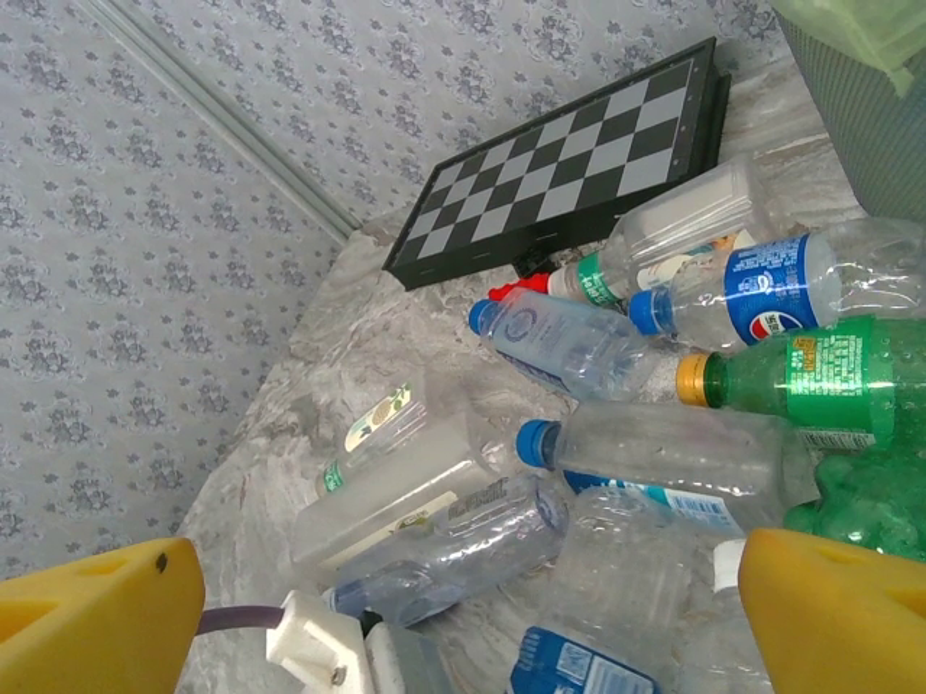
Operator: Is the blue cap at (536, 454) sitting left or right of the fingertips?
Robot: right
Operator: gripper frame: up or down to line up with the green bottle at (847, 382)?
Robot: down
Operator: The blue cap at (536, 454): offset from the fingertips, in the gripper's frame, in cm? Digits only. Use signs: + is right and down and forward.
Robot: [4.3, 13.5, 21.6]
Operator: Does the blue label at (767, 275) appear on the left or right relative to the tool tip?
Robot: right
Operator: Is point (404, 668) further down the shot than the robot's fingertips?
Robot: yes
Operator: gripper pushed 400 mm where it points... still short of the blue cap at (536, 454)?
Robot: no
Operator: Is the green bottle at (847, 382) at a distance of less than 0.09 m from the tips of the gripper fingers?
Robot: no
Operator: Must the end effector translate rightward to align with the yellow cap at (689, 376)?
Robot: yes
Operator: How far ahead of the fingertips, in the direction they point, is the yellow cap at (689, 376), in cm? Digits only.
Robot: 19.9
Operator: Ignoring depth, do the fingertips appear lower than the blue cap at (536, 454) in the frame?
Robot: yes
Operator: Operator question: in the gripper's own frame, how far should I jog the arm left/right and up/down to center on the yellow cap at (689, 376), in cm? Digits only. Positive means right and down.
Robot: [12.1, 7.2]
